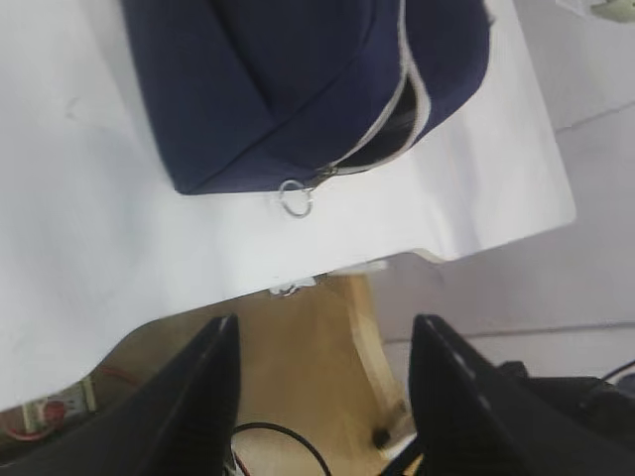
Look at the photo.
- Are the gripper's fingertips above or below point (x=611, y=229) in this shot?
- Below.
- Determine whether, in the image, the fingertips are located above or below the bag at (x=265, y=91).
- Below.
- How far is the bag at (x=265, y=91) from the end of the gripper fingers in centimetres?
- 22.2 centimetres.
